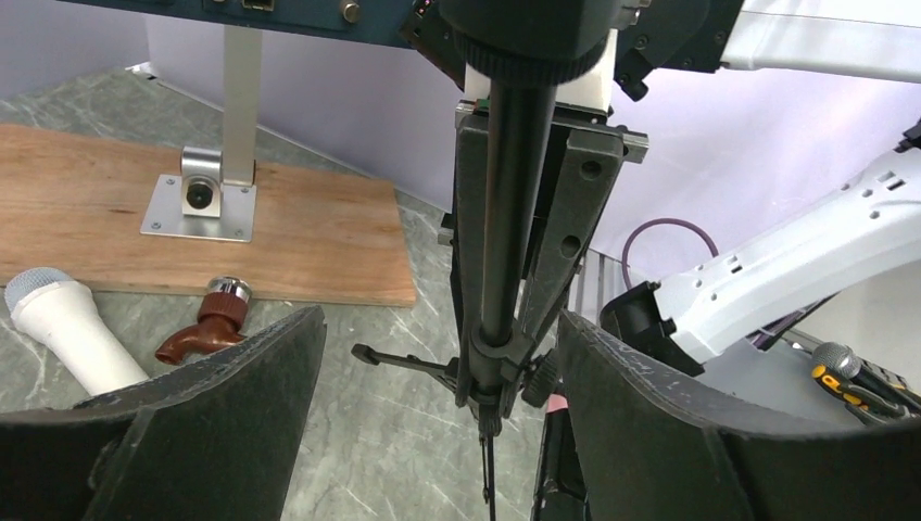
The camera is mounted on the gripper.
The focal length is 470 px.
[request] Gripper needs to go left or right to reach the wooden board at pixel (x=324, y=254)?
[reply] Aligning the TCP with the wooden board at pixel (x=324, y=254) requires a shift to the left.
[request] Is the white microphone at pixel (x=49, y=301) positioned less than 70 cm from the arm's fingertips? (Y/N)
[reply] Y
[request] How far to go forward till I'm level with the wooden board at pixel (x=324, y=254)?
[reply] To be level with the wooden board at pixel (x=324, y=254), the gripper must still advance 24.7 cm.
